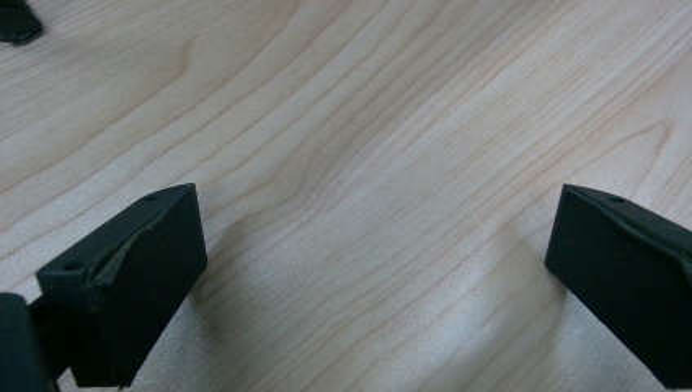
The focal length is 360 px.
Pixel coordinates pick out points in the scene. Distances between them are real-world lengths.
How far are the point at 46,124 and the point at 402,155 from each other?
0.414 ft

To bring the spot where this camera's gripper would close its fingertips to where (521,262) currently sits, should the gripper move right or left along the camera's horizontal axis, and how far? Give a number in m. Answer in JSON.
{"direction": "right", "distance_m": 0.043}

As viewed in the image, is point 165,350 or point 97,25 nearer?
point 165,350

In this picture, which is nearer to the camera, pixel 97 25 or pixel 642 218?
pixel 642 218

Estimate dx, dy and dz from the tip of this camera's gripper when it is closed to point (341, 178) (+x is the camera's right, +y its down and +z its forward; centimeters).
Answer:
(-1.1, -0.8, 0.6)

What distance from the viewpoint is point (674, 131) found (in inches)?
4.97

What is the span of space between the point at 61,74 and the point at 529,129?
0.176 meters

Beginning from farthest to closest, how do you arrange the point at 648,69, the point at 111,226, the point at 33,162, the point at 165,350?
the point at 648,69 → the point at 33,162 → the point at 165,350 → the point at 111,226

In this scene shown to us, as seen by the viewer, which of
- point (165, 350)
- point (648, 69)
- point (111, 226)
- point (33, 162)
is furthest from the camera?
point (648, 69)

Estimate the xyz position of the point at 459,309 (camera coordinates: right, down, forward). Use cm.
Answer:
(3.2, 3.2, 10.0)

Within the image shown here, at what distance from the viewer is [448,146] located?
0.403ft

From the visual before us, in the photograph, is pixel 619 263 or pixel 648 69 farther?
pixel 648 69

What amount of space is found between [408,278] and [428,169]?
0.038 m

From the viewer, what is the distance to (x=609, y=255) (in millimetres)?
72

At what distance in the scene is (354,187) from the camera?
0.116 m

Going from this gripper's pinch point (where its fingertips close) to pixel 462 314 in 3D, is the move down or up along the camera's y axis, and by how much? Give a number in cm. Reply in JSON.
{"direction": "down", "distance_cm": 3.1}

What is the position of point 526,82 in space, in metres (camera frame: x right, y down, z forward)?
(0.069, -0.044, 0.135)

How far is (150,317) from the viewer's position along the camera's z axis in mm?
69

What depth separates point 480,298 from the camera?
0.333 feet

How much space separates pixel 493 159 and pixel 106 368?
0.117 metres

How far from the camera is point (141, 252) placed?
0.066 m

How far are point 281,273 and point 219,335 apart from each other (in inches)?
0.92

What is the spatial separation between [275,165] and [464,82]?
7.8cm

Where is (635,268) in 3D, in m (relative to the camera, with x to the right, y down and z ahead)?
(0.055, 0.014, 0.066)

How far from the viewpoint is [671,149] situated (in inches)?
4.84

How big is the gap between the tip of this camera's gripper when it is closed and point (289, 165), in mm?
32

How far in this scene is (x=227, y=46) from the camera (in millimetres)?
141
